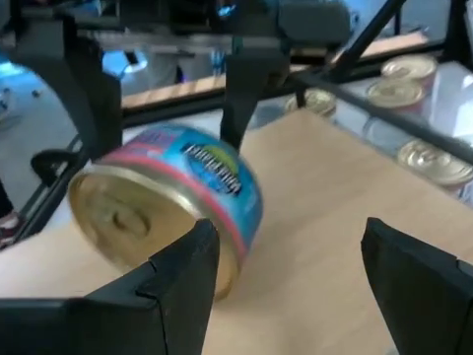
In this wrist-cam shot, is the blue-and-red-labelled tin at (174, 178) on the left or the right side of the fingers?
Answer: Left
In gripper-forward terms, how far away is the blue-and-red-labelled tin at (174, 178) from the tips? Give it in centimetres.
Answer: 1.2 cm
